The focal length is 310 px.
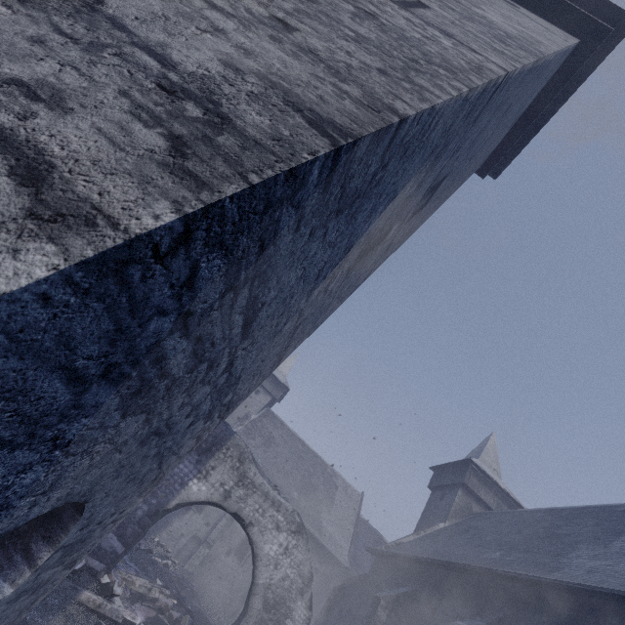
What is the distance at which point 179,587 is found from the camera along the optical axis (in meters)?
12.8

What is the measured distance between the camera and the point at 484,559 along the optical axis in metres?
11.6

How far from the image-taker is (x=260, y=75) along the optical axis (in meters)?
1.44

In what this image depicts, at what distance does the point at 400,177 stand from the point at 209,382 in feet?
7.03

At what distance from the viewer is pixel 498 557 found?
37.4 feet

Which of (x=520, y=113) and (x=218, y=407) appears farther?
(x=520, y=113)

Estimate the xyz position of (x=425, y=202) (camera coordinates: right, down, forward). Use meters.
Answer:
(1.76, -1.72, 4.89)

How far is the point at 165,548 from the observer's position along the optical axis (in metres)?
17.2

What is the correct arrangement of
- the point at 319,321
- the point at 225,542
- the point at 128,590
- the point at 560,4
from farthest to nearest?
the point at 225,542, the point at 128,590, the point at 560,4, the point at 319,321

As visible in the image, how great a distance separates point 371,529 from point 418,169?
110 feet

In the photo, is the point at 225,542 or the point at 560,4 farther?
the point at 225,542

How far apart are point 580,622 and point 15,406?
12.3 m

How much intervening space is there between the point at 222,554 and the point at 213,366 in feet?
85.4

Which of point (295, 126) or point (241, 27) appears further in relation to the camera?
point (241, 27)

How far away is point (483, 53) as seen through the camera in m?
3.20

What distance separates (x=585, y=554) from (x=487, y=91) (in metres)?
13.4

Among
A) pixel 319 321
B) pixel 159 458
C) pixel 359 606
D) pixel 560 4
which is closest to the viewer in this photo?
pixel 159 458

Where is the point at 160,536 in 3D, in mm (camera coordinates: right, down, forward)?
(-10220, 15083, 21031)

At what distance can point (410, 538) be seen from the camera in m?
17.7

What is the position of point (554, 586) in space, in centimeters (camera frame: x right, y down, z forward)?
(645, 731, 834)

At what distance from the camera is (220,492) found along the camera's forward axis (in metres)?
7.87

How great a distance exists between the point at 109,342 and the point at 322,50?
2.01m

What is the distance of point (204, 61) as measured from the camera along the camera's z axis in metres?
1.36
